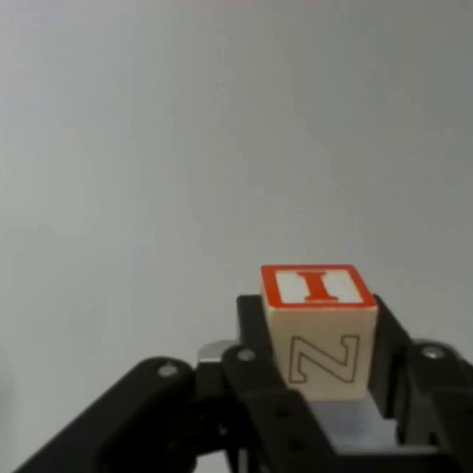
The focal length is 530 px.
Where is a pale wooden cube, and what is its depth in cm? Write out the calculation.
Location: (329, 357)
Endpoints: (319, 264), (319, 401)
Size in the image = 401 − 264 = 137 px
True size ≈ 4.1 cm
Depth = focal length × true size ÷ size in the image = 530 × 4.1 ÷ 137 = 15.9 cm
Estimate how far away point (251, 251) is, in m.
0.203
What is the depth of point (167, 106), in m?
0.180
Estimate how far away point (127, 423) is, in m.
0.101
